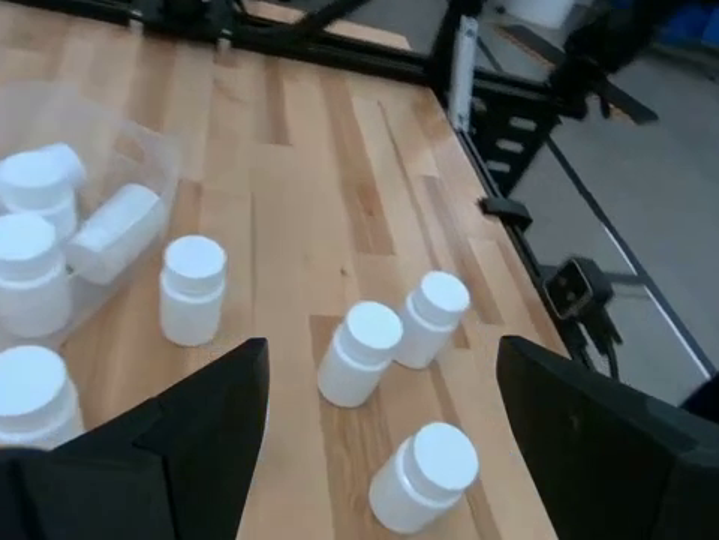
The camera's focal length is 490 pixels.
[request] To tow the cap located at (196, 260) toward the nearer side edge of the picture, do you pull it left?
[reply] Yes
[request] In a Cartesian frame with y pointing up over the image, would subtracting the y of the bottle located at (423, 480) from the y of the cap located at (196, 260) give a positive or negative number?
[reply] Positive
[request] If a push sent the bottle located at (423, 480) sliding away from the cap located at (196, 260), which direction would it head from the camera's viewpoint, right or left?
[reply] Right
